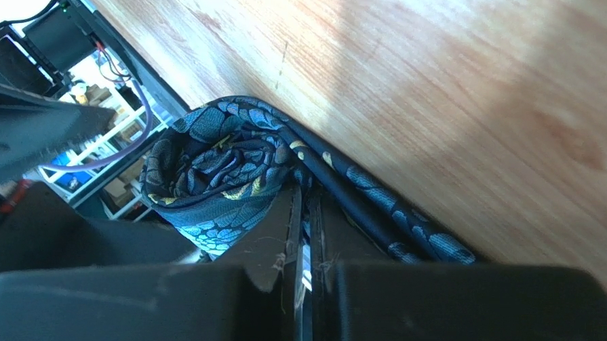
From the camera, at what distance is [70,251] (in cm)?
24.0

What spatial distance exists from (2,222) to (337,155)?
0.594ft

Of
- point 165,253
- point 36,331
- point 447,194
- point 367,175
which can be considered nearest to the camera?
point 36,331

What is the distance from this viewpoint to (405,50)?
0.061 metres

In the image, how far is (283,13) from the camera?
8.4cm

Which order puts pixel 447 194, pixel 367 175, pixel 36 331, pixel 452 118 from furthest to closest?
1. pixel 367 175
2. pixel 447 194
3. pixel 452 118
4. pixel 36 331

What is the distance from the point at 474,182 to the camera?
7.2 centimetres

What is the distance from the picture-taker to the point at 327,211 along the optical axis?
0.116 m

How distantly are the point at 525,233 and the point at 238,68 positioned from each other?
0.337 ft

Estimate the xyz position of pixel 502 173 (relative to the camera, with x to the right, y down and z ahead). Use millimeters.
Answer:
(29, 0, 64)

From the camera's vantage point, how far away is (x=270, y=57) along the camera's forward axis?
0.109 meters

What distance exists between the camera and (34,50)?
47.4 centimetres

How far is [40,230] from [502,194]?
9.20 inches

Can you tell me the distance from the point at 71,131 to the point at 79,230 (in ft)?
0.387

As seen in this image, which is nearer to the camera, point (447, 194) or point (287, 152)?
point (447, 194)

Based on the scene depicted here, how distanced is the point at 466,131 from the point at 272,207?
67mm

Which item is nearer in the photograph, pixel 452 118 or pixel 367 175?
pixel 452 118

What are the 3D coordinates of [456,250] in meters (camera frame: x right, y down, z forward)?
(0.032, 0.017, 0.093)

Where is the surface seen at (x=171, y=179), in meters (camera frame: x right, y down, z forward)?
(-0.047, 0.003, 0.157)

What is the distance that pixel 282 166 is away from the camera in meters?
0.135

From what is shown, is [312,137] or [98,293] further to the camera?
[312,137]

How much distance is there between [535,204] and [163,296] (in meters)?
0.053

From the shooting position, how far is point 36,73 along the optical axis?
1.568 ft
